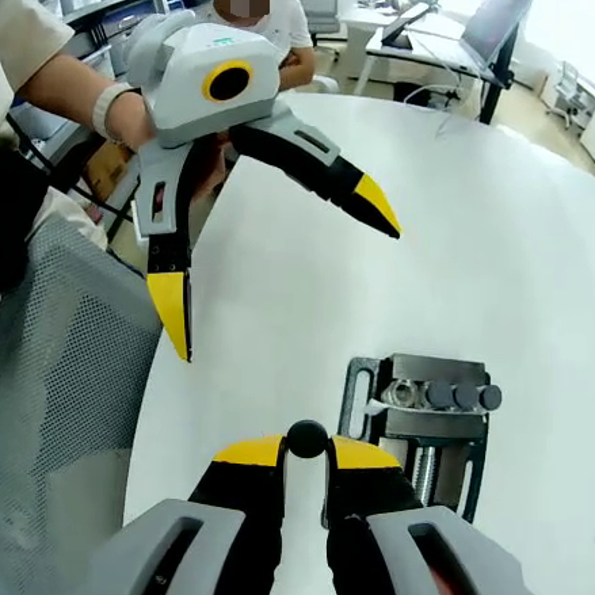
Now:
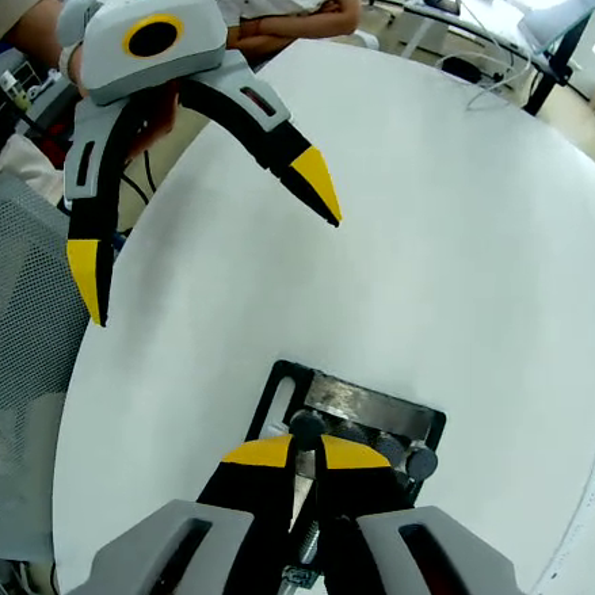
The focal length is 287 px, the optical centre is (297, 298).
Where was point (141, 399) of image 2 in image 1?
[225, 424]
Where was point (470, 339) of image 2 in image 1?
[490, 312]
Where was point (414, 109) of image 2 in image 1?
[397, 142]
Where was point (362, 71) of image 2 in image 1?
[346, 115]
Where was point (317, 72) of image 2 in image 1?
[310, 122]
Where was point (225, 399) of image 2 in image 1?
[311, 403]
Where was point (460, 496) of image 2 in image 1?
[520, 440]
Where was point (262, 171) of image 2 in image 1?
[292, 211]
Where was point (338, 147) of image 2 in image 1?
hidden
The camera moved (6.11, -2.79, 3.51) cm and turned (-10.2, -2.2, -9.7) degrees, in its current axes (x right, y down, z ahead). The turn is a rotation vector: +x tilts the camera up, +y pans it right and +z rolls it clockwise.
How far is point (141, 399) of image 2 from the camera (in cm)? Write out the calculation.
In image 1: (225, 424)
Lens distortion: too large to triangulate
Depth by eye ≈ 19.6 cm
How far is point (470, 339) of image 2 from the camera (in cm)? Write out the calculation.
In image 1: (490, 312)
Lens distortion: too large to triangulate
Depth by eye ≈ 20.0 cm
